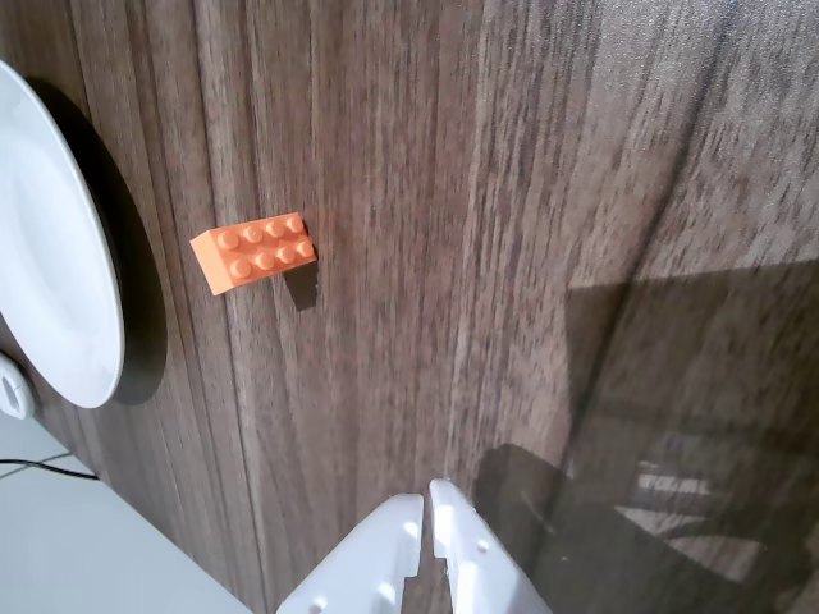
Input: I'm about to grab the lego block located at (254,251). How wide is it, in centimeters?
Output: About 1.6 centimeters.
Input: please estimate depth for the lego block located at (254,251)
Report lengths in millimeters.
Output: About 125 millimeters.
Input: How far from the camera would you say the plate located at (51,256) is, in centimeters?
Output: About 26.3 centimeters.
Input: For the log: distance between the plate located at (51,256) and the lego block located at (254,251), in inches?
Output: About 8.2 inches.
